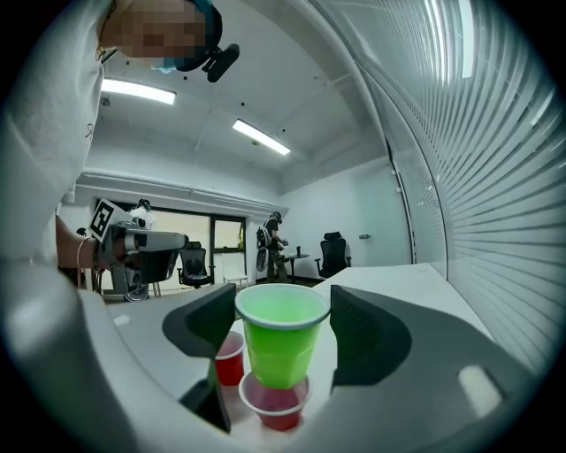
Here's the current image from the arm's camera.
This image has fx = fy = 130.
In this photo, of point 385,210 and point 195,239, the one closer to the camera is point 385,210.
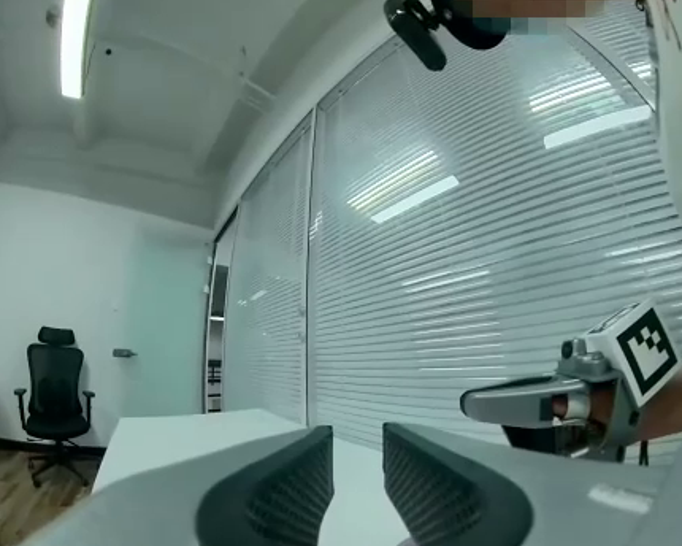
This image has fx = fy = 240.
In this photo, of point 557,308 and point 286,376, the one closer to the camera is point 557,308.
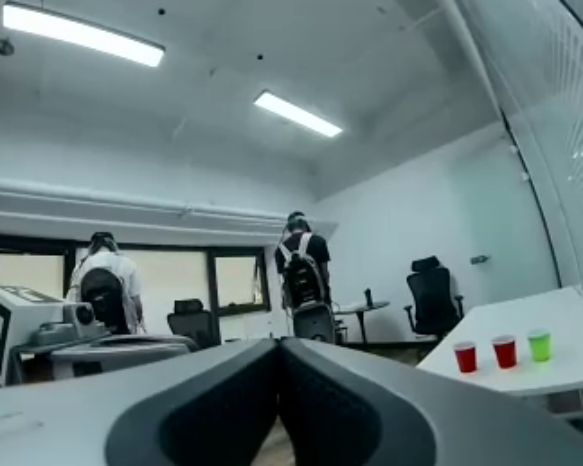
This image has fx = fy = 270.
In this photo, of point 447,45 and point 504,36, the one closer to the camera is point 504,36.
